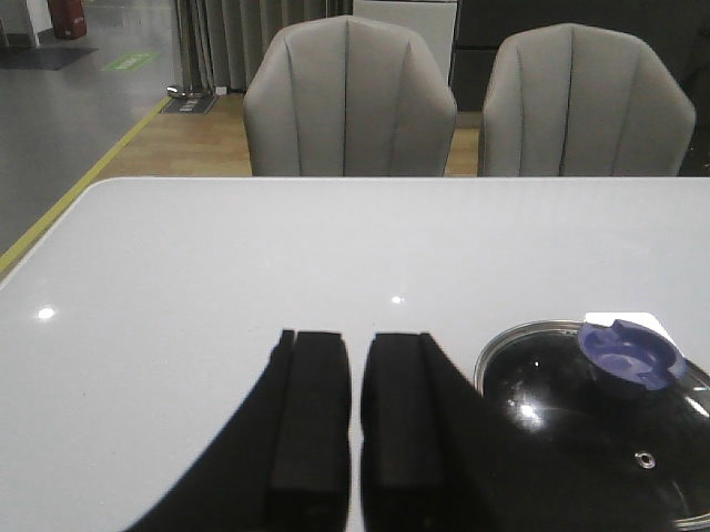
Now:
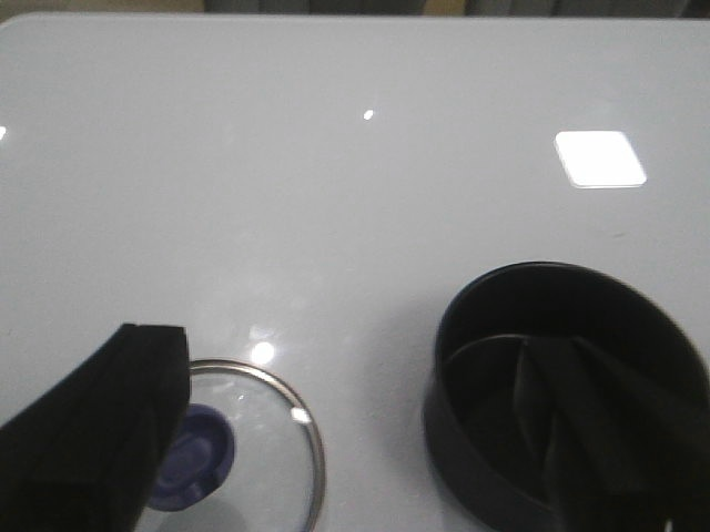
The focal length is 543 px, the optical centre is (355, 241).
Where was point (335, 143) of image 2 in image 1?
[372, 258]
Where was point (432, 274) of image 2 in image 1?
[463, 357]
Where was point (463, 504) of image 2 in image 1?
out of view
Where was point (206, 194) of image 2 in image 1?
[261, 294]
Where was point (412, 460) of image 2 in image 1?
hidden
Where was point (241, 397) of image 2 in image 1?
hidden
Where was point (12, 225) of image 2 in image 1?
[95, 315]
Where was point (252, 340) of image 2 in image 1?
hidden
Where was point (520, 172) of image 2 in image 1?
[538, 280]
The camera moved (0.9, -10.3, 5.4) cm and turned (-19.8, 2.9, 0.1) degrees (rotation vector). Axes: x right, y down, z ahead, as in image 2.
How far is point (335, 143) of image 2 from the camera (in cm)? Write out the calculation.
Same point in image 1: (372, 258)
Lens distortion: small
Without the rotation = (372, 258) rotated by (19.8, -2.9, -0.1) degrees = (344, 64)
Shift in y = 64 − 143 = -79 px
Pixels from centre = 64 − 241 = -177 px
Depth = (focal length × move down − pixels from centre × move ahead) ÷ shift = (543 × (-10.3) − (-177) × 5.4) ÷ (-79) = (-5592.9 − (-955.8)) ÷ (-79) = -4637.1 ÷ (-79) = 58.7 cm
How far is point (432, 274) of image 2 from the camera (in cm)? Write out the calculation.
Same point in image 1: (463, 357)
Lens distortion: small
Without the rotation = (463, 357) rotated by (19.8, -2.9, -0.1) degrees = (433, 167)
Shift in y = 167 − 274 = -107 px
Pixels from centre = 167 − 241 = -74 px
Depth = (focal length × move down − pixels from centre × move ahead) ÷ shift = (543 × (-10.3) − (-74) × 5.4) ÷ (-107) = (-5592.9 − (-399.6)) ÷ (-107) = -5193.3 ÷ (-107) = 48.5 cm
